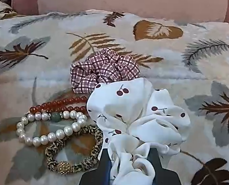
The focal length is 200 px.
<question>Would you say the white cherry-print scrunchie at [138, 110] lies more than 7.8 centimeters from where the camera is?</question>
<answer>Yes</answer>
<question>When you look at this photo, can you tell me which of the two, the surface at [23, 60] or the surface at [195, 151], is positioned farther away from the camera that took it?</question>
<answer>surface at [23, 60]</answer>
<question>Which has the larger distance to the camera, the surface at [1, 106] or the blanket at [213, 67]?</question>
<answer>blanket at [213, 67]</answer>
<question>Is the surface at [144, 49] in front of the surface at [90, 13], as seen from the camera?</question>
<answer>Yes</answer>
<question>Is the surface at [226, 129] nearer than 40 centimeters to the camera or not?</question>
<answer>Yes</answer>
